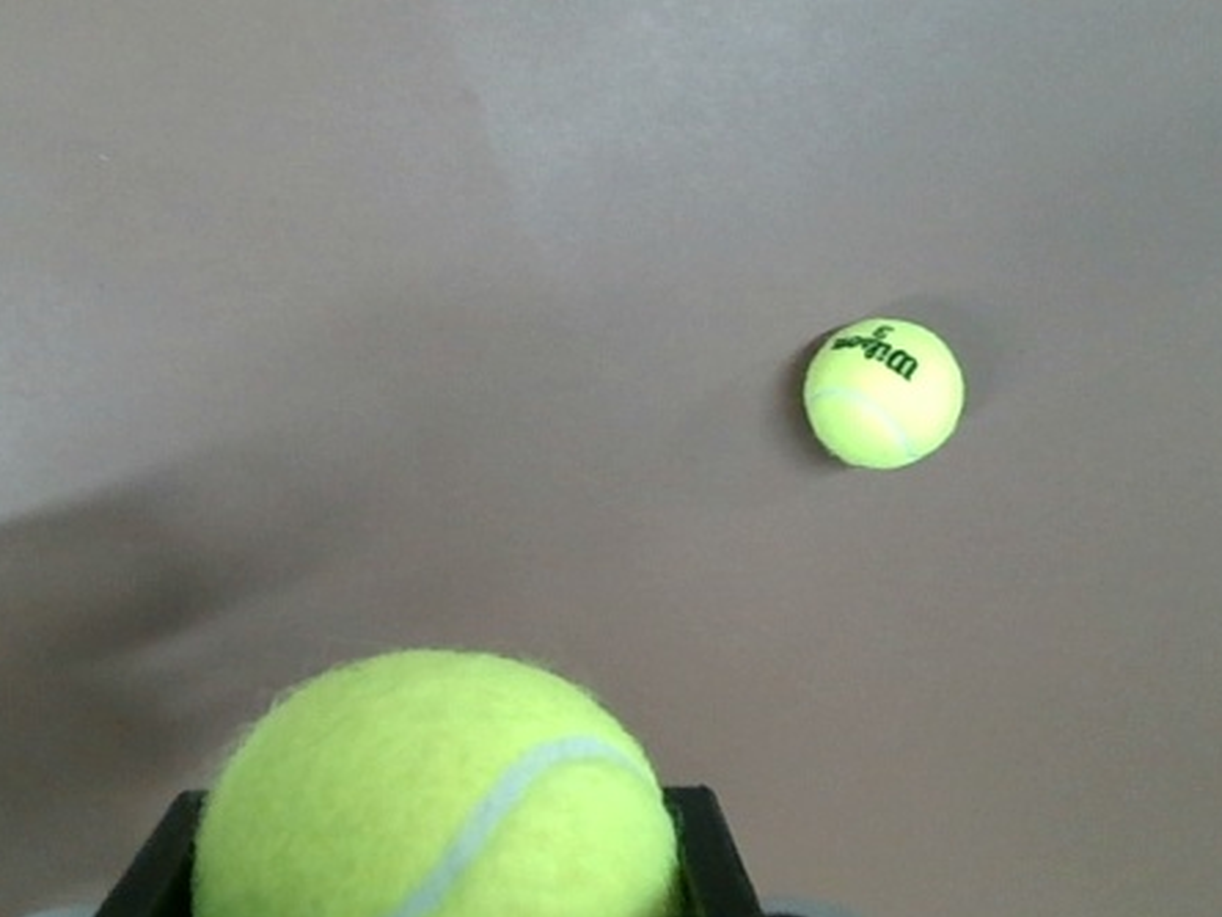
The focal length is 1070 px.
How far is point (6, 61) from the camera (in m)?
0.486
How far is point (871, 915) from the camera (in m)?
0.584
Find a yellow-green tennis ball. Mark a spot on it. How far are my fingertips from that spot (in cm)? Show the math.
Where the fingertips would meet: at (445, 830), depth: about 16.4 cm
Yellow-green tennis ball: at (438, 863), depth: about 11.1 cm
Ahead = object depth - fingertip depth = 11.1 - 16.4 = -5.3 cm
Right of the fingertips: about 0.3 cm
Down from the fingertips: about -1.6 cm
Total distance = sqrt(ahead^2 + right^2 + down^2) = sqrt((-5.3)^2 + 0.3^2 + (-1.6)^2) = 5.5 cm
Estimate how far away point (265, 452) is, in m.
0.528
